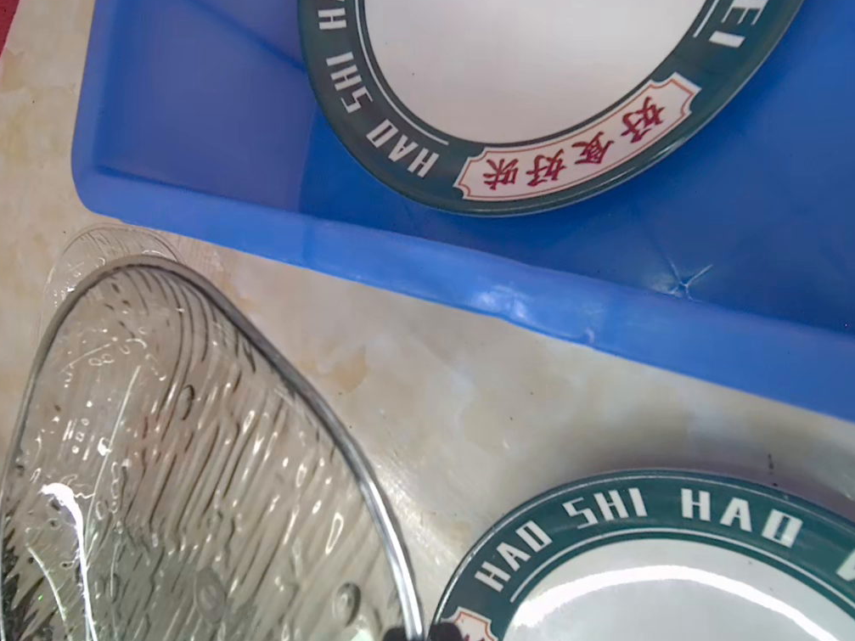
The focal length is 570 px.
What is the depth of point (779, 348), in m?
0.089
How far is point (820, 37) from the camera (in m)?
0.163
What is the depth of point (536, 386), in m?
0.209
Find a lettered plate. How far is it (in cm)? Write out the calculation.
Location: (548, 2)
Edge pixels: (300, 29), (784, 29)
Apparent span = 784 − 300 = 484 px
Physical span ≈ 16.9 cm
Distance = focal length × physical span ÷ apparent span = 570 × 16.9 ÷ 484 = 19.9 cm
